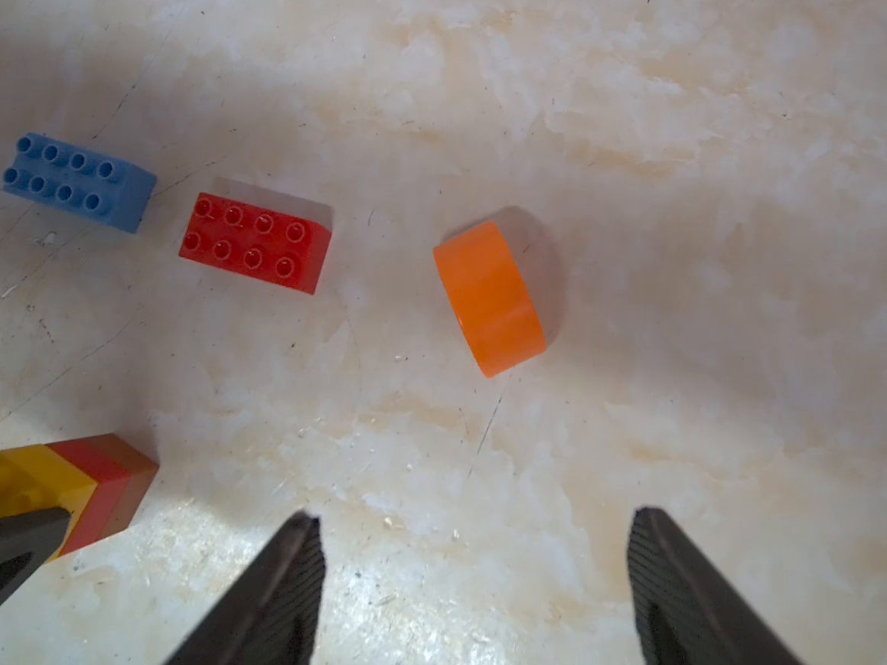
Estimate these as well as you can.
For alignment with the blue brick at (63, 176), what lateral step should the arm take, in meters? 0.212 m left.
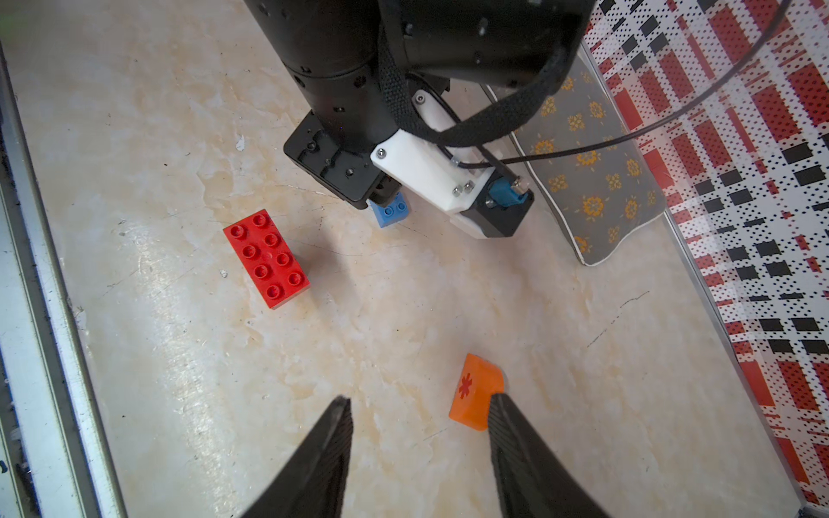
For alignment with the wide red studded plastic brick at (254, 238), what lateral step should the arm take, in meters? 0.122 m left.
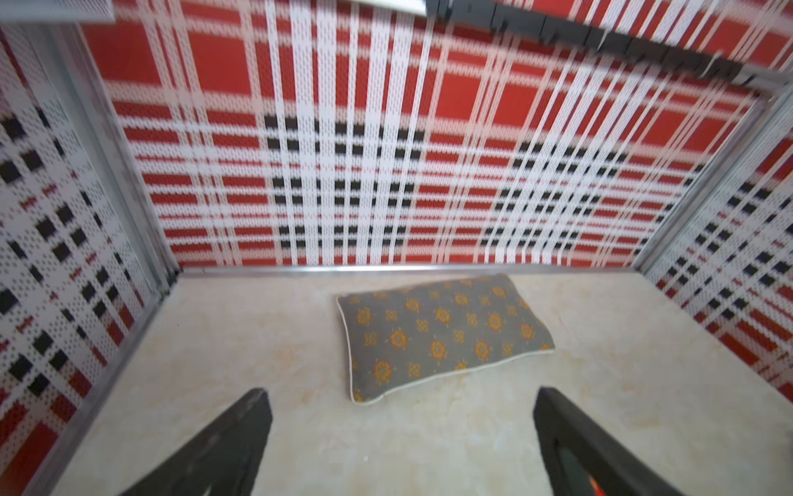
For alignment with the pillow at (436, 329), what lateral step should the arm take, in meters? 0.056 m right.
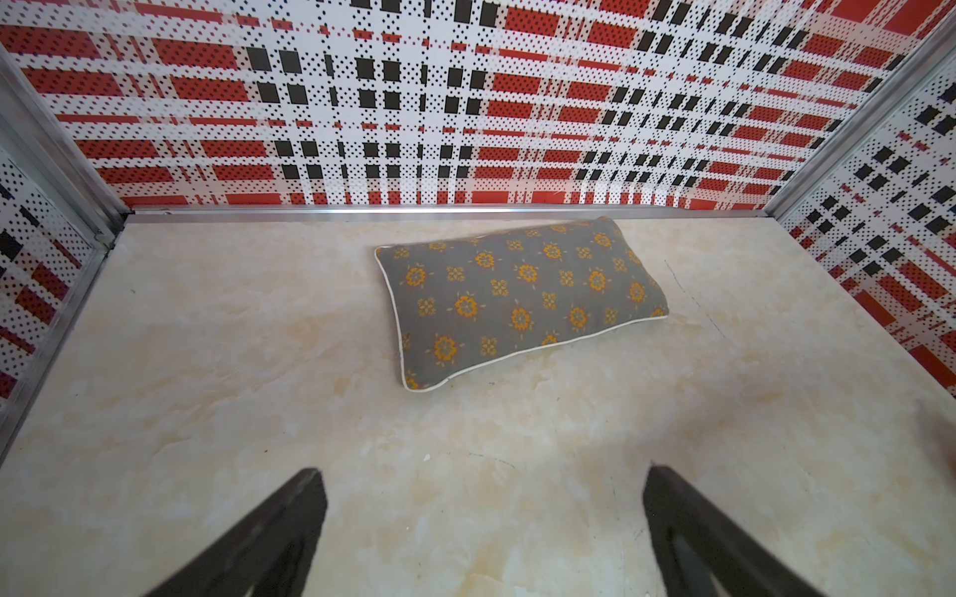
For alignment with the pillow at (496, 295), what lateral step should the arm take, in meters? 0.015 m right.
